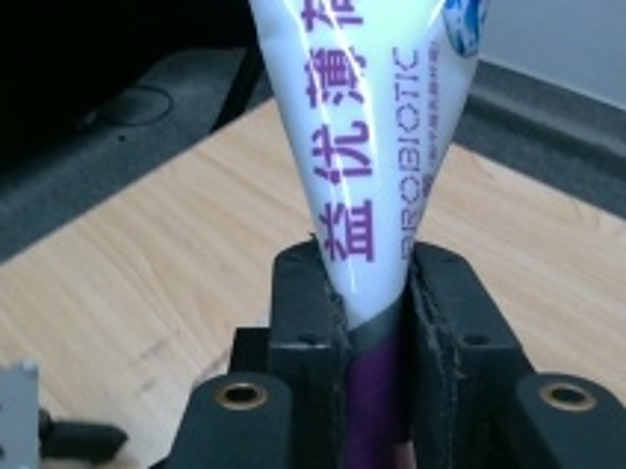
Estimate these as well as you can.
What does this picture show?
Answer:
A black robotic gripper holds a white and purple tube with Chinese lettering above a light wood-grain surface.
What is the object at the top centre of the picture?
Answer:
A toothpaste tube
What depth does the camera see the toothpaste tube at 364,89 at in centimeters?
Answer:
From the lens, the toothpaste tube at 364,89 is about 8.1cm away.
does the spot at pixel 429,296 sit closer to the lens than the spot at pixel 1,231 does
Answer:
Yep
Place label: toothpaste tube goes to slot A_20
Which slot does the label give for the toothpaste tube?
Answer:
The label gives slot A_20.
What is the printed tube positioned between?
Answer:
It is between the two black jaws of the gripper.
